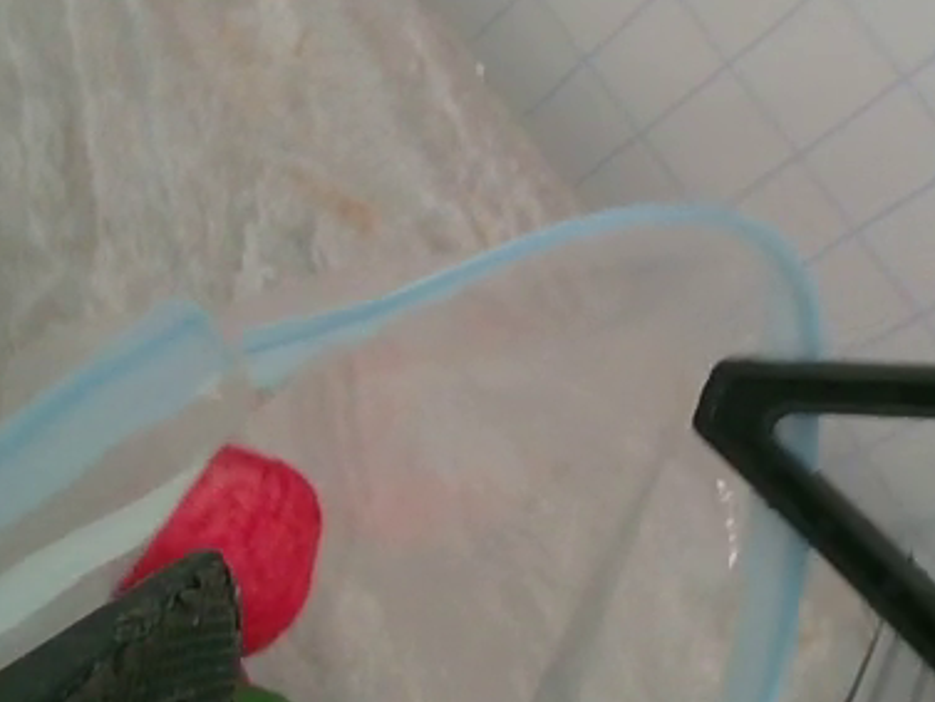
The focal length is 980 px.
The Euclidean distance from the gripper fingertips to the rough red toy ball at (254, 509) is 26.2cm.
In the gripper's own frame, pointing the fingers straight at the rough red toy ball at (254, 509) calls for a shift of 12.3cm left and 14.7cm down.
